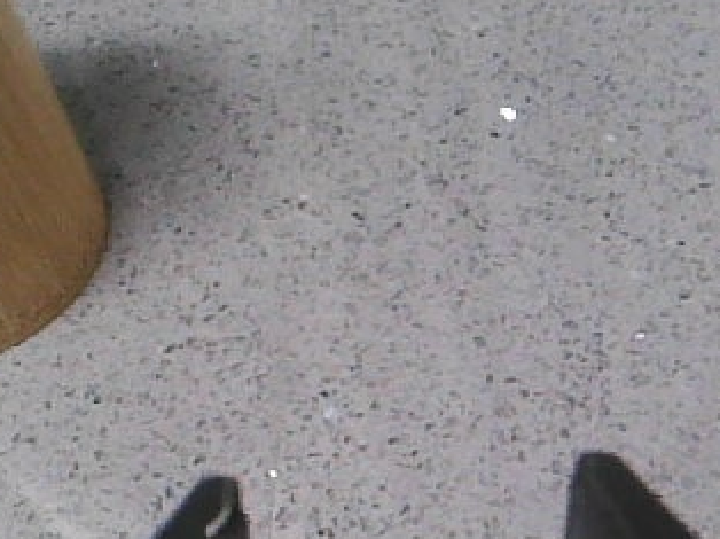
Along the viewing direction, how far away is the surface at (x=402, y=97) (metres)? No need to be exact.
0.35m.
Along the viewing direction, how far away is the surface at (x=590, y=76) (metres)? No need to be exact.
0.35m.
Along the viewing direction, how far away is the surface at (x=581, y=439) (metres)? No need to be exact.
0.28m.
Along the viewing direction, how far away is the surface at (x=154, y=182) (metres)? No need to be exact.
0.34m.
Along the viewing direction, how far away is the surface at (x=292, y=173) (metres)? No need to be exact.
0.34m.
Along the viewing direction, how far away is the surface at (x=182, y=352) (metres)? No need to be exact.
0.31m.
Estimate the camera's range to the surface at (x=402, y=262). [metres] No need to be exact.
0.32m.
